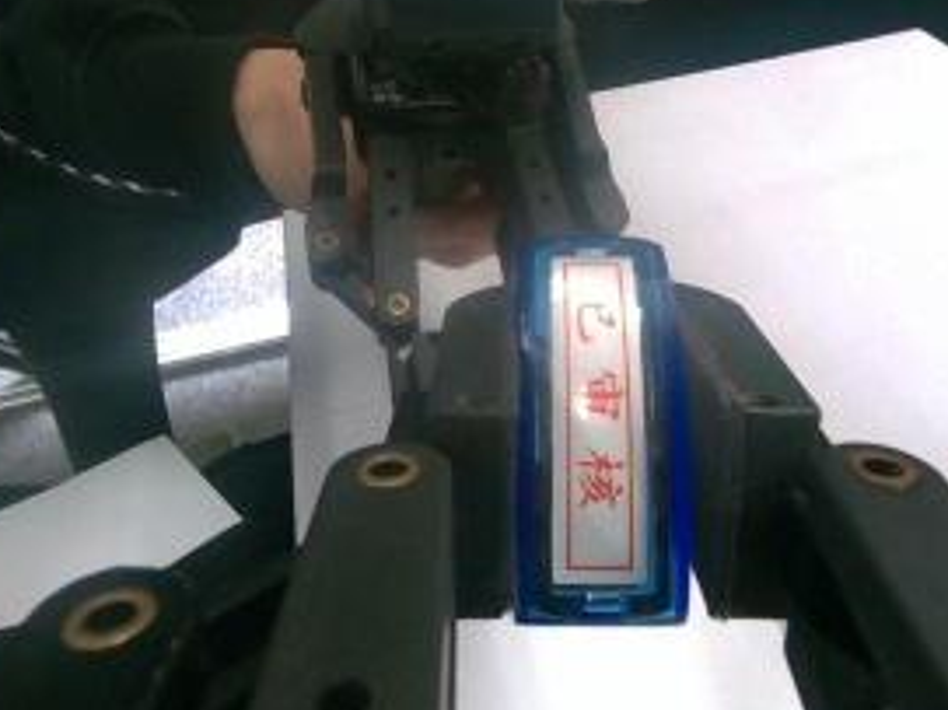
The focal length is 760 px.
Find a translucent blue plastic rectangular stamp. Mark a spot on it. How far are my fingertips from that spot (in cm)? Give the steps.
Where the fingertips would meet: pixel (580, 351), depth ≈ 11.2 cm
Translucent blue plastic rectangular stamp: pixel (599, 445), depth ≈ 8.6 cm
Forward = object depth - fingertip depth = 8.6 - 11.2 = -2.6 cm
Right of the fingertips ≈ 0.0 cm
Down from the fingertips ≈ 0.9 cm
Straight-line distance = sqrt(forward^2 + right^2 + down^2) = sqrt((-2.6)^2 + 0.0^2 + 0.9^2) = 2.8 cm
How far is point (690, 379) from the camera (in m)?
0.09
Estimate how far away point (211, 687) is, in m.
0.06
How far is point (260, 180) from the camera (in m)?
0.28
